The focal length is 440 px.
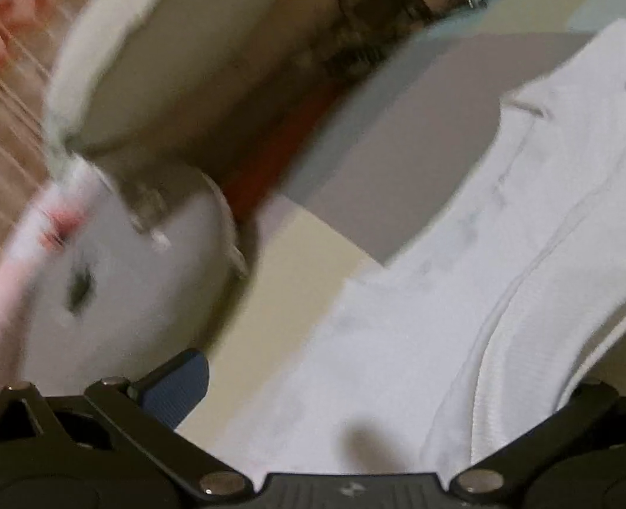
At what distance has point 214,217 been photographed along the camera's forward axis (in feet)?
1.23

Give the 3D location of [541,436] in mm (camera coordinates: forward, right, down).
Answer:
(69, 42, 35)

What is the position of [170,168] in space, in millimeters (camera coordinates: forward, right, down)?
(479, -165, -97)

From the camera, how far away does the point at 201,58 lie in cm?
44.4

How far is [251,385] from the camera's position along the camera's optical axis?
26.8cm

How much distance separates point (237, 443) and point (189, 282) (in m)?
0.14

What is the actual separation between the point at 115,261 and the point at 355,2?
463mm

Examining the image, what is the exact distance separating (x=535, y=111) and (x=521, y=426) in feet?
0.66

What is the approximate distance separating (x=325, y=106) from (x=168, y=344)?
1.074 ft

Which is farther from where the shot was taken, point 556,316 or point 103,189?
point 103,189

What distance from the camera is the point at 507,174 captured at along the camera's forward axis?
0.709 ft

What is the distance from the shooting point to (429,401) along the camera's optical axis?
0.536 feet

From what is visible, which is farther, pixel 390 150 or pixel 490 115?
pixel 390 150

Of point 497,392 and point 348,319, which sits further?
point 348,319

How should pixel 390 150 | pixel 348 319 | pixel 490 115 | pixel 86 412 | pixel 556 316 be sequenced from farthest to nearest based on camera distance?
pixel 390 150, pixel 490 115, pixel 348 319, pixel 556 316, pixel 86 412

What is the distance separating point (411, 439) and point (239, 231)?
1.041ft

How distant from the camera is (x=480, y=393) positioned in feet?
0.38

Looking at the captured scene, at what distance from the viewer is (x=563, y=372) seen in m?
0.10

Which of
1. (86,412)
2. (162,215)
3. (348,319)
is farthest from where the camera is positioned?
(162,215)

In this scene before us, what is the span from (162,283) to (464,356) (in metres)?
0.24

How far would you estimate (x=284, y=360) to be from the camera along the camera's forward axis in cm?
25.9

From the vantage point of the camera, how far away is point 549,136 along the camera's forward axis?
0.21 m

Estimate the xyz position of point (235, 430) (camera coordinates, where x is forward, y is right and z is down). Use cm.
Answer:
(24.9, -4.9, 10.6)
